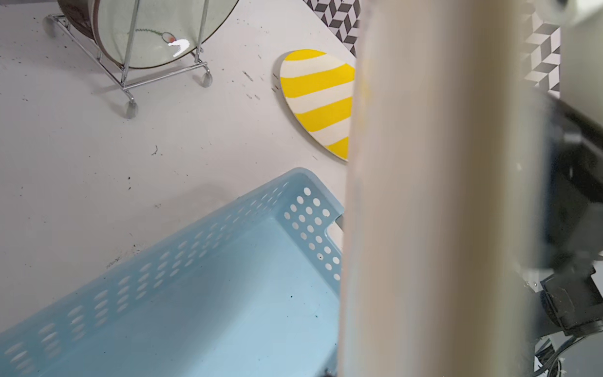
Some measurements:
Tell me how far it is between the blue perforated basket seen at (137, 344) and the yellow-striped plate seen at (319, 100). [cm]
42.7 cm.
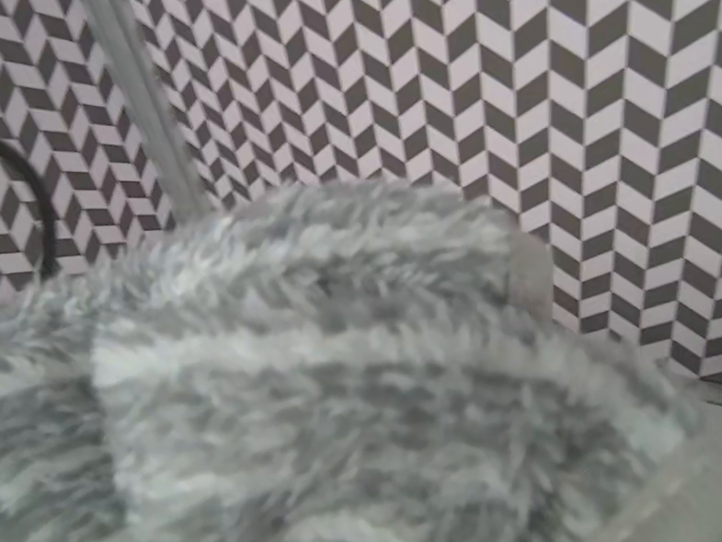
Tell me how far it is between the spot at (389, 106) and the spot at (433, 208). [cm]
44.9 cm.
